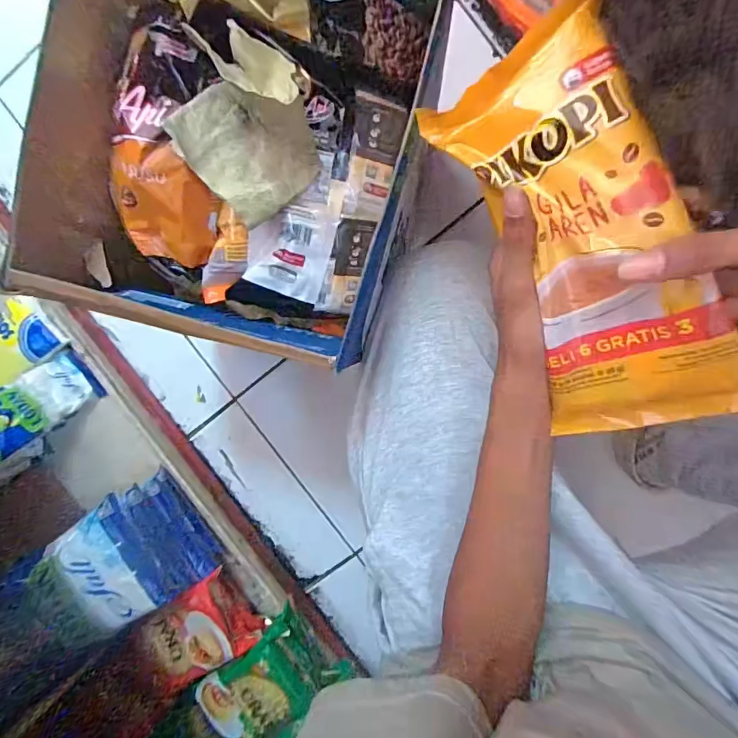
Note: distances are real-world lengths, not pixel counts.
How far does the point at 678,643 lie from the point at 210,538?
0.530 metres

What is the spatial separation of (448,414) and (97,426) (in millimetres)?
568

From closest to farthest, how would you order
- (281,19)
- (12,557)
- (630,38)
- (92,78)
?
(630,38), (281,19), (92,78), (12,557)

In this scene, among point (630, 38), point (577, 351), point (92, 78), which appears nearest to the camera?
point (630, 38)

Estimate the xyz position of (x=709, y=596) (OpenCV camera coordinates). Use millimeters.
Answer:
(250, 167, 330)

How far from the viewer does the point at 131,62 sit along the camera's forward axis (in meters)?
0.334

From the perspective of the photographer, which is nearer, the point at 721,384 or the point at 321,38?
the point at 721,384

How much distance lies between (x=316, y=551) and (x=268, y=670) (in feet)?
0.609

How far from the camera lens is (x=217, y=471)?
0.702m

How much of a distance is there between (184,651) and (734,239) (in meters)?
0.677

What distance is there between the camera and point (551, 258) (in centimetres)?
26.7

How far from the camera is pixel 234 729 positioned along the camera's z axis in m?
0.556

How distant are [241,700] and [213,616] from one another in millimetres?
108

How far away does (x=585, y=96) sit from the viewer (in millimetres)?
231

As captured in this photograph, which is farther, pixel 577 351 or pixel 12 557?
pixel 12 557

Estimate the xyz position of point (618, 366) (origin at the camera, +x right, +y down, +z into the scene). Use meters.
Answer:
(0.153, -0.002, 0.274)

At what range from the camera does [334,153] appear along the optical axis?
357mm

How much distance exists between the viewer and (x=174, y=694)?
21.83 inches

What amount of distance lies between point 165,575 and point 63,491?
0.897 feet

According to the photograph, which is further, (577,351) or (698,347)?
(577,351)

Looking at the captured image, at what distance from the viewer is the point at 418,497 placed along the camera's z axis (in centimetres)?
37.4

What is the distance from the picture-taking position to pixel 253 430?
0.704 meters

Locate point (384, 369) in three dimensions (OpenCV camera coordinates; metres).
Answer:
(0.014, 0.000, 0.398)
